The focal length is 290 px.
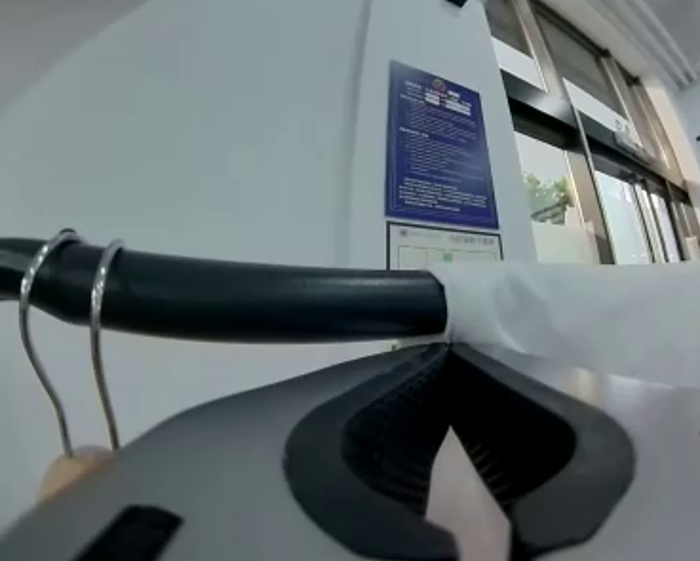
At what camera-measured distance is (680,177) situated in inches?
69.63

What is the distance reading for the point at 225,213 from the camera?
508 millimetres

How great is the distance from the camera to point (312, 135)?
1.829ft

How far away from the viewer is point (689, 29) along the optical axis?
1.188 m

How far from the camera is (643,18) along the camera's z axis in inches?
50.59

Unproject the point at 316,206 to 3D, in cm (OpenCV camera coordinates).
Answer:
(-6.6, -13.6, 54.2)

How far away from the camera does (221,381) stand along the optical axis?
481mm

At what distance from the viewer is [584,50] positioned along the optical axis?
186.8 cm

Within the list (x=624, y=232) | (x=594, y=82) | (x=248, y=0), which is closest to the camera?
(x=248, y=0)

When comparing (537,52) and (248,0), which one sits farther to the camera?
(537,52)

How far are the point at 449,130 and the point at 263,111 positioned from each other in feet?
1.469

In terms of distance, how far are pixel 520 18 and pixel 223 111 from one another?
2637 mm

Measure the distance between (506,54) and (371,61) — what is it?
5.123 ft

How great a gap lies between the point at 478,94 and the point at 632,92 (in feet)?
13.286

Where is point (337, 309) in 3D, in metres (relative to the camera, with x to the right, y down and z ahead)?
(-0.004, 0.010, 0.108)

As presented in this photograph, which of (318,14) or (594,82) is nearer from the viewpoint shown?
(318,14)

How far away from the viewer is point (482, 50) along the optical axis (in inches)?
28.62

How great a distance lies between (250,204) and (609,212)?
2.033 metres

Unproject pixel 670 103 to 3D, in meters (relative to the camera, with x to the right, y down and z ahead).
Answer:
(4.119, -2.164, 1.728)

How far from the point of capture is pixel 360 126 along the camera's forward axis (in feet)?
1.895

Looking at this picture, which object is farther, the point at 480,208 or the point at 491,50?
the point at 491,50

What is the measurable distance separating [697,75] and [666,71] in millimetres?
768

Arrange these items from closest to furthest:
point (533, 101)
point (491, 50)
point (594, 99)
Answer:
point (491, 50)
point (533, 101)
point (594, 99)
